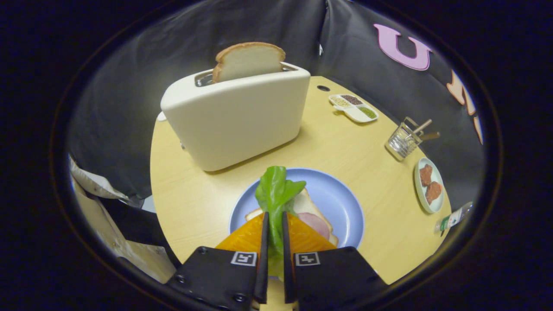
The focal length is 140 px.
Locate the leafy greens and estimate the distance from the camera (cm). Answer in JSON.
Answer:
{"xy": [277, 191], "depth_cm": 15.0}

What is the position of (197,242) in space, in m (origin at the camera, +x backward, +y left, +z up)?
(-0.166, 0.136, -0.155)

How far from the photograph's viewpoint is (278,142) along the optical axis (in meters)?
0.264

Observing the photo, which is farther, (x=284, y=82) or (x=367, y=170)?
(x=367, y=170)

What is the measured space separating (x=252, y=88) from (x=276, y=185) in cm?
12.8

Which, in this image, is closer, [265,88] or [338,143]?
[265,88]

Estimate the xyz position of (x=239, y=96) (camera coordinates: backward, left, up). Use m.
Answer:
(-0.137, 0.045, 0.081)

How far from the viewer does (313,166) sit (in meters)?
0.270

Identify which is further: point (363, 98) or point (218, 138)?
point (363, 98)

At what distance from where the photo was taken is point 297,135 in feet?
1.037

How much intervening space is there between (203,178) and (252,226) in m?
0.177

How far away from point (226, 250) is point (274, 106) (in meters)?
0.189

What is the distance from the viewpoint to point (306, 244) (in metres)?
0.083

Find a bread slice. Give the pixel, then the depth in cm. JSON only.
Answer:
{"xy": [304, 203], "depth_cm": 19.8}

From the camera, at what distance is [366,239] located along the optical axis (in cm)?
18.3

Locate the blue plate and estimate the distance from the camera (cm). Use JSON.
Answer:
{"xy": [337, 198], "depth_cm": 21.5}

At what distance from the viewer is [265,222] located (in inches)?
4.64

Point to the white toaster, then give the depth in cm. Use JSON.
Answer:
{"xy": [235, 119], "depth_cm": 16.3}

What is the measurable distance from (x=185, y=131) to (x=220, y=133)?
0.047 metres

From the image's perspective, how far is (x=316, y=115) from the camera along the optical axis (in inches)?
14.42

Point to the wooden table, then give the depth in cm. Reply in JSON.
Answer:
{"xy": [345, 143], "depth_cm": 31.1}

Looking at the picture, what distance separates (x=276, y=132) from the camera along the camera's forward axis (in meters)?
0.236
